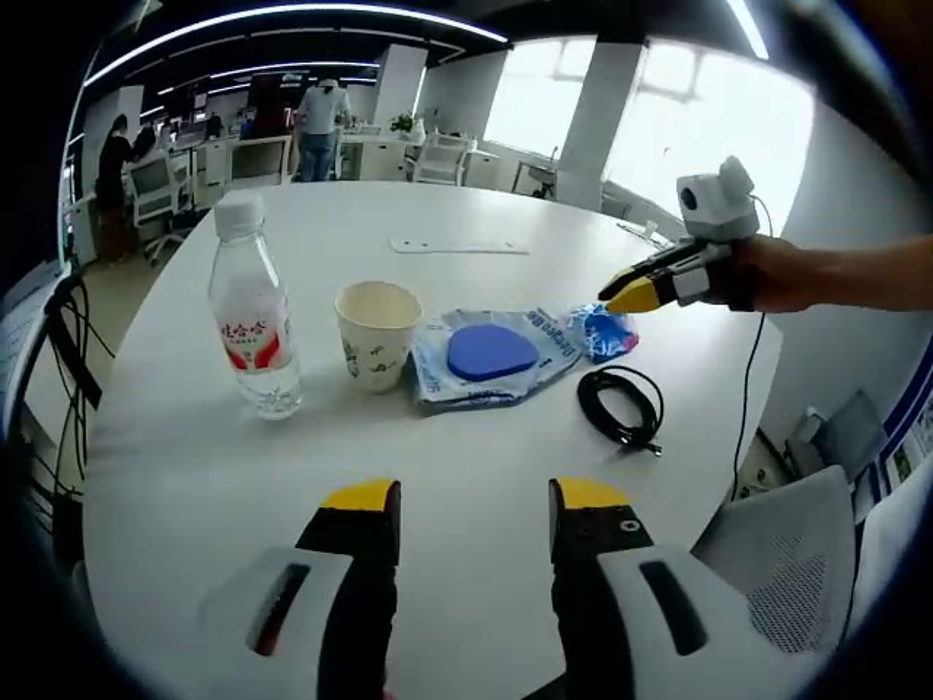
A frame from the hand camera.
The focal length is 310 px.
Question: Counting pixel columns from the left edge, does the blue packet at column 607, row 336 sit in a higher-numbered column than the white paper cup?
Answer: yes

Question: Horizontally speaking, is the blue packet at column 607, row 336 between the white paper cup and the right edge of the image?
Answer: yes

